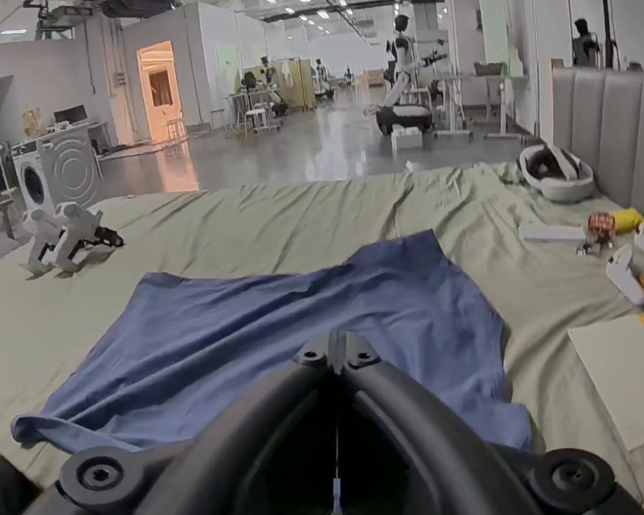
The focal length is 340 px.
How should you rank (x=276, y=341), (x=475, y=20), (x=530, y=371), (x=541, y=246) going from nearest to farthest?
(x=530, y=371) < (x=276, y=341) < (x=541, y=246) < (x=475, y=20)

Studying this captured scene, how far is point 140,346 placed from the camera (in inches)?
20.25

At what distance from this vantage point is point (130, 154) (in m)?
5.74

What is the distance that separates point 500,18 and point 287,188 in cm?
358.1

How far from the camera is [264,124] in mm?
5522

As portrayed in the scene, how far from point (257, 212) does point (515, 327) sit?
2.461 feet

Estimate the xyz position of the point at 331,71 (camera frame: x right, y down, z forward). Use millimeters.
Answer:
(173, -3884, 6436)

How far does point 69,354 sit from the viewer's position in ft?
1.63

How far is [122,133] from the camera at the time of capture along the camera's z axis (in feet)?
21.16

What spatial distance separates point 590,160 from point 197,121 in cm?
732.4

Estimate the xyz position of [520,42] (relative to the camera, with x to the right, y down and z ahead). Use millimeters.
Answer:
(2235, -2304, 2846)

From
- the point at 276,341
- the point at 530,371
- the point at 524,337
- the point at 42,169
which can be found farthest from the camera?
the point at 42,169

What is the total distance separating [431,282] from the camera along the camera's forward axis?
58.0 centimetres

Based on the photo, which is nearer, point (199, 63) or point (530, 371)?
point (530, 371)

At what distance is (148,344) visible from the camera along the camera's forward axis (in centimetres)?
51.8

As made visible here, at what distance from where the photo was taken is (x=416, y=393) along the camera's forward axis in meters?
0.08

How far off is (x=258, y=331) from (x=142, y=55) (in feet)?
26.86

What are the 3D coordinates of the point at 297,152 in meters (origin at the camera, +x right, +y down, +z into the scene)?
(-0.309, -1.263, 3.991)

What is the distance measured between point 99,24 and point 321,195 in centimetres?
782.6

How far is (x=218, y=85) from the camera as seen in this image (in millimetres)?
6440

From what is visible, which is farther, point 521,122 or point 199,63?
point 199,63

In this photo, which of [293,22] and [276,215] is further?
[293,22]

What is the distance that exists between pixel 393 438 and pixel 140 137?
831.9 centimetres
